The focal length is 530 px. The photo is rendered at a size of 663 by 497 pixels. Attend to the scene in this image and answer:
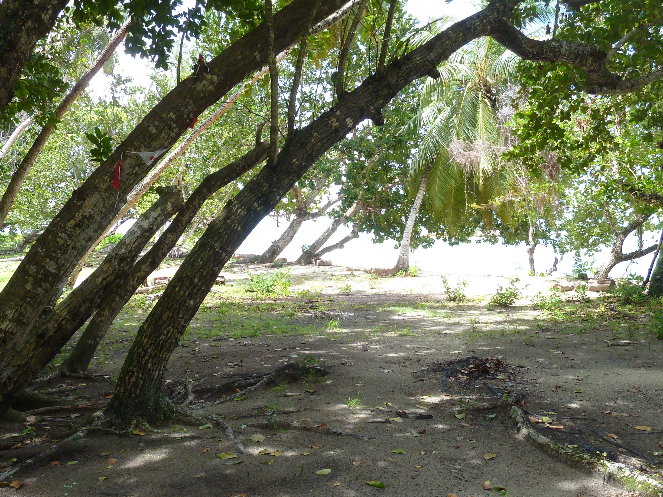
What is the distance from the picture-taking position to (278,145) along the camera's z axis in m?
4.25

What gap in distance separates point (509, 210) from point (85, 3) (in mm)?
16797

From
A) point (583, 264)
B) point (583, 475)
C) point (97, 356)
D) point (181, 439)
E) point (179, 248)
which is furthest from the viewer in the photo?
point (179, 248)

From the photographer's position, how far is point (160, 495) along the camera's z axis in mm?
3292

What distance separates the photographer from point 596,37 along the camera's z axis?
764cm

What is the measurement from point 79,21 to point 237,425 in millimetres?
5811

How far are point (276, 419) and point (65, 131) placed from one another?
2058 centimetres

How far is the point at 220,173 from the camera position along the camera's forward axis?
4.64 m

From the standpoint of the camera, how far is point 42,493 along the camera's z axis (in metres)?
3.32

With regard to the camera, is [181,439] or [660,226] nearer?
[181,439]

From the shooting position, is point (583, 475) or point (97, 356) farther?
point (97, 356)

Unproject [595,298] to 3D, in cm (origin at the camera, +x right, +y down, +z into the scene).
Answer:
(617, 116, 1258)

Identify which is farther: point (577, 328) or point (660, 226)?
point (660, 226)

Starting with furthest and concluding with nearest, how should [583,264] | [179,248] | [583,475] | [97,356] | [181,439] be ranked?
[179,248] > [583,264] > [97,356] > [181,439] > [583,475]

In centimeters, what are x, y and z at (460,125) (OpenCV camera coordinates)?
(470, -445, 1946)

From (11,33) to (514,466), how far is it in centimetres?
498

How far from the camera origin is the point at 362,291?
652 inches

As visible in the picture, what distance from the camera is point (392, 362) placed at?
22.8ft

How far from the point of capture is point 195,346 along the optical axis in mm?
8239

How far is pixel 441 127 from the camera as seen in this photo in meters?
20.2

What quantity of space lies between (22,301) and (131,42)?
395cm

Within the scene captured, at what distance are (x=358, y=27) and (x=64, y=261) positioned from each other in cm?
863

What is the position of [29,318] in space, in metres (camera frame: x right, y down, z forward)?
(-2.35, 0.54, 4.11)
